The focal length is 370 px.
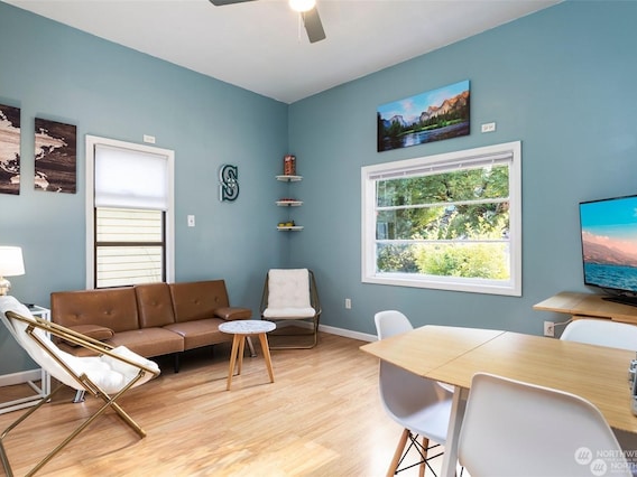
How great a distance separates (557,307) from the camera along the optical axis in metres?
2.53

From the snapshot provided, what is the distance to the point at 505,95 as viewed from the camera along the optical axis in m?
3.52

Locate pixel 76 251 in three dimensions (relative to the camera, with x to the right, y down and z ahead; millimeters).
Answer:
(-2292, 122, 3398)

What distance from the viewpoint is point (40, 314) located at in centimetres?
280

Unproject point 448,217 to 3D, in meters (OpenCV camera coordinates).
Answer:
(1.40, -0.23, 4.06)

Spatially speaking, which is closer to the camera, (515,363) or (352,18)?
(515,363)

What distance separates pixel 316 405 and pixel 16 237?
2.86 meters

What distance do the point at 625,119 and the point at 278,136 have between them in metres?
3.81

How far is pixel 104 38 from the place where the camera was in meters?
3.56

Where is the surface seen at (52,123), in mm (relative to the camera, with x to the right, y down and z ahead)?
(-2412, -1040, 3236)

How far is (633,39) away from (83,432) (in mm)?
4827

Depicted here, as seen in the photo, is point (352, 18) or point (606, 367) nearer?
point (606, 367)

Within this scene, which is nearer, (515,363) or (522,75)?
(515,363)

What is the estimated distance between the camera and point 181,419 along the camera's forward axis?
8.25ft

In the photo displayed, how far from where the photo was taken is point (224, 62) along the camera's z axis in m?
4.11

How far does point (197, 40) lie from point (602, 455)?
4.16 m

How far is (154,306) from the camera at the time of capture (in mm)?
3689

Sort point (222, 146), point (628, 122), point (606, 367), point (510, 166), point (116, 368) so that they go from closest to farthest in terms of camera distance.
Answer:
point (606, 367), point (116, 368), point (628, 122), point (510, 166), point (222, 146)

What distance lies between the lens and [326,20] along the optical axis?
11.0 feet

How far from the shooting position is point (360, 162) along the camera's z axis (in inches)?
182

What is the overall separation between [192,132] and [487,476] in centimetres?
426

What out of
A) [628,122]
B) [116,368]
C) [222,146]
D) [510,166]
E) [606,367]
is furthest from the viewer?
[222,146]

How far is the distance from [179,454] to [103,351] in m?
0.75
